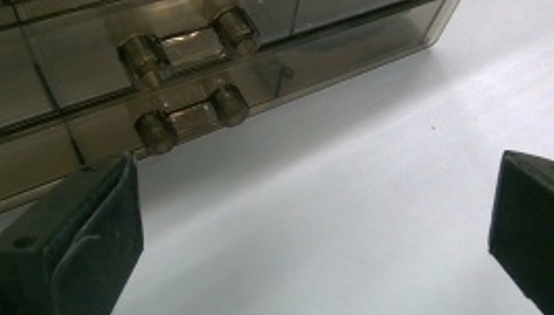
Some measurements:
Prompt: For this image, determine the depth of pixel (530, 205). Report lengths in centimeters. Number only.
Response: 8.5

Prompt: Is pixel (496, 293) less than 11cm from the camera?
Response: no

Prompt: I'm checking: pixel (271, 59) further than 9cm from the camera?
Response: yes

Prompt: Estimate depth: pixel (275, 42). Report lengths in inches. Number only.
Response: 5.6

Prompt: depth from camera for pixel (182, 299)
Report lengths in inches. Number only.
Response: 5.3

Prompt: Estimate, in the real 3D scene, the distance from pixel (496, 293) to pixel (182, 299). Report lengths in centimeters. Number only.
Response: 10.2

